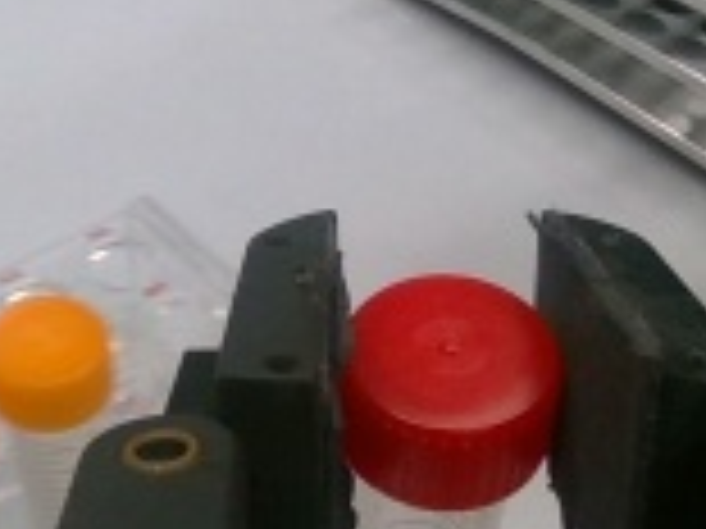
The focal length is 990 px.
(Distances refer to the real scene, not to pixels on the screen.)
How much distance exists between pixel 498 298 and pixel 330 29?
1.220ft

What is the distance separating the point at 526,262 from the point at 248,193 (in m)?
0.106

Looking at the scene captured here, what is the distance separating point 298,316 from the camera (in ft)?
0.286

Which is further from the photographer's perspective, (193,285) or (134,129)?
(134,129)

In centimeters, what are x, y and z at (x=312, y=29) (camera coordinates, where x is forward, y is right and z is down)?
(45.5, -1.9, -10.7)

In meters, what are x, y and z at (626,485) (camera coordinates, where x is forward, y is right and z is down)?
(0.081, 0.022, 0.018)

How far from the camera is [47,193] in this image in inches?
14.07

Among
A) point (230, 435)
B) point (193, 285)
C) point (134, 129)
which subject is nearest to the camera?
point (230, 435)

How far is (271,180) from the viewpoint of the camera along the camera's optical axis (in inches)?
14.85

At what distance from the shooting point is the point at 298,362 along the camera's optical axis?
3.15 inches

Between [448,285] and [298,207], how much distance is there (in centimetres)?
26.7

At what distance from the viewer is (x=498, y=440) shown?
0.091 meters

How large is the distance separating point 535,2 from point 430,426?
0.401 metres

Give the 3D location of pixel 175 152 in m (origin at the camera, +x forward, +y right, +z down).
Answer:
(0.382, -0.069, -0.043)

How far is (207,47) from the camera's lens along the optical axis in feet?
1.427

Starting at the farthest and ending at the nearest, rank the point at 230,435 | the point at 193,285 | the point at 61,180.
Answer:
1. the point at 61,180
2. the point at 193,285
3. the point at 230,435

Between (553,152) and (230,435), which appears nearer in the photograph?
(230,435)

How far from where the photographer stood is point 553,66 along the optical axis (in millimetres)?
436

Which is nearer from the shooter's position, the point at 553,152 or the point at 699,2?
the point at 699,2

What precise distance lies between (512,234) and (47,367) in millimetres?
246

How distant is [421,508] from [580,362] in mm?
21

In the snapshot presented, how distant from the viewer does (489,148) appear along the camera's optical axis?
409mm

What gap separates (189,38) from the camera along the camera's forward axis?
17.21 inches
